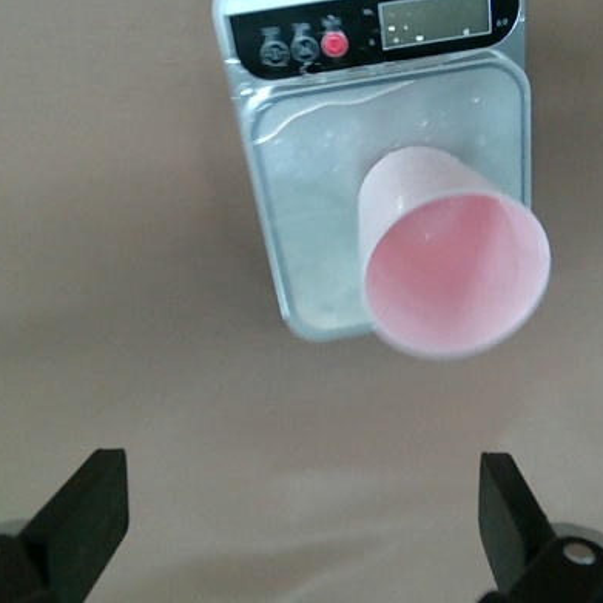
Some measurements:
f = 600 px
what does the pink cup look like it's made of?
plastic, by the look of it
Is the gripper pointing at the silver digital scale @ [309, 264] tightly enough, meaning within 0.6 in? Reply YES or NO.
NO
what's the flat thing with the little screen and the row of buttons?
a digital scale
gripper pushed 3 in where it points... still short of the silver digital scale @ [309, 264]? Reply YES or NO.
YES
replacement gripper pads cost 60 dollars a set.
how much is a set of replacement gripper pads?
a set of replacement gripper pads costs 60 dollars.
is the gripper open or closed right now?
the gripper is open, with its two fingers spread wide apart.
